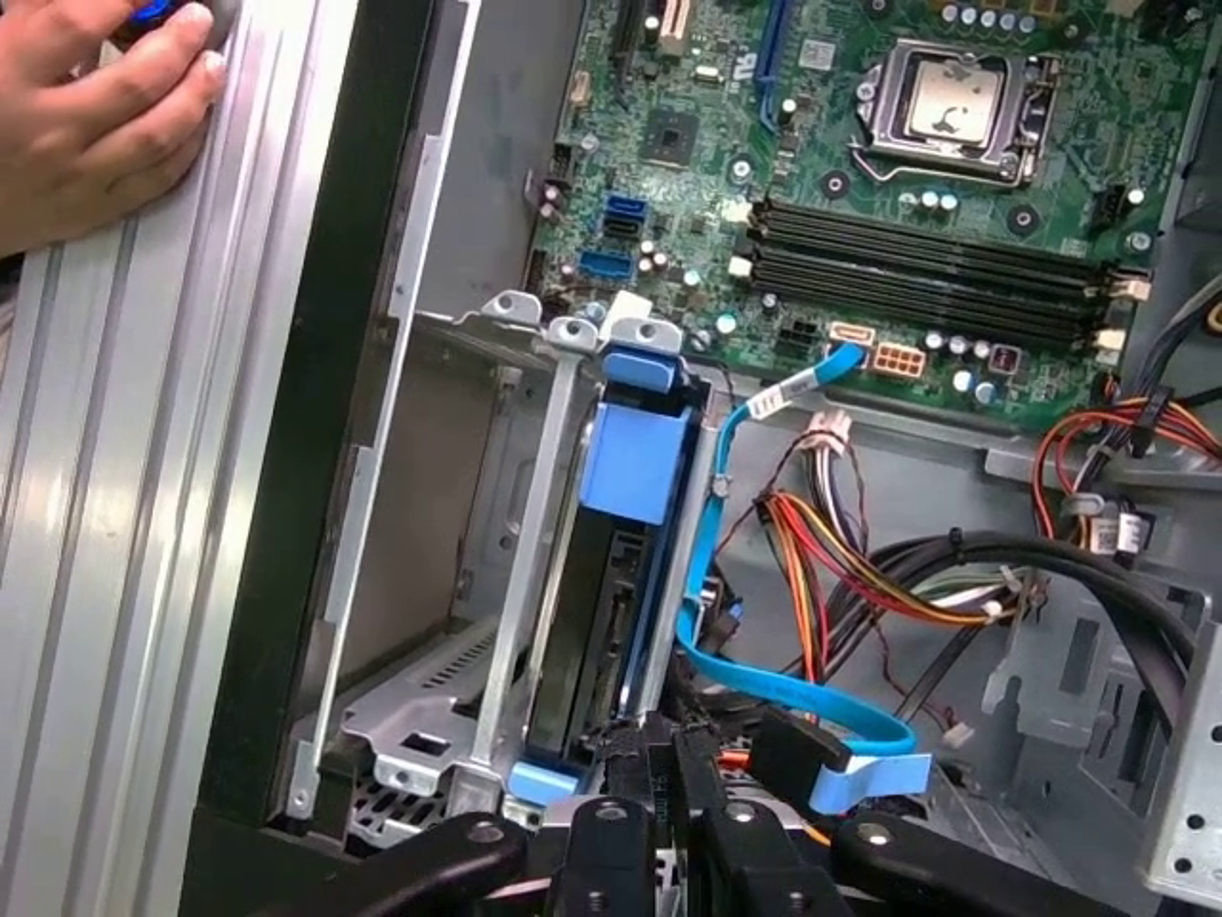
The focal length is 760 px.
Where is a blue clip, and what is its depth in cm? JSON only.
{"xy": [898, 774], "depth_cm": 14.4}
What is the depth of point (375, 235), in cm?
17.8
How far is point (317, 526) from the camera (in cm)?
18.0
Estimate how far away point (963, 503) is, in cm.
31.8
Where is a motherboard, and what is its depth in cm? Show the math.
Location: (930, 182)
Opposite edges: (566, 102), (1158, 229)
Apparent size = √((1158 − 566)² + (229 − 102)²) = 605 px
True size ≈ 24.7 cm
Distance = focal length × true size / apparent size = 760 × 24.7 / 605 = 31.0 cm
